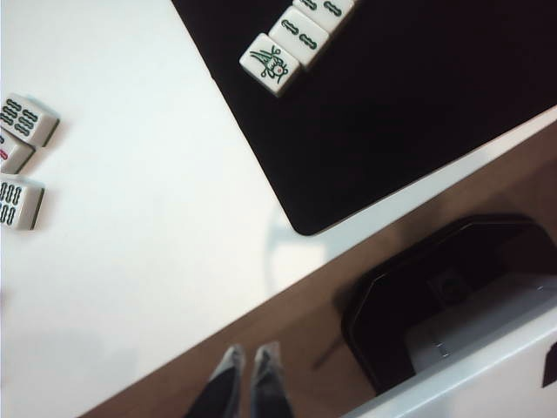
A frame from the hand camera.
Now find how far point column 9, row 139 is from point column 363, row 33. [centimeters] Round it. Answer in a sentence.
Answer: A straight line from point column 363, row 33 to point column 9, row 139 would be 34 cm long.
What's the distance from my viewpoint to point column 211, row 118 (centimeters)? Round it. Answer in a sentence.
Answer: The depth of point column 211, row 118 is 37 cm.
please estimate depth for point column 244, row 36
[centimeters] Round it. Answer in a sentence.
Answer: The depth of point column 244, row 36 is 37 cm.
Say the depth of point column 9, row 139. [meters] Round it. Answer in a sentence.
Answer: Point column 9, row 139 has a depth from the camera of 0.37 m.
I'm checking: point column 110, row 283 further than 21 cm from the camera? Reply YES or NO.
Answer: YES
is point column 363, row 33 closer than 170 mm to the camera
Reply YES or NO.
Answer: NO
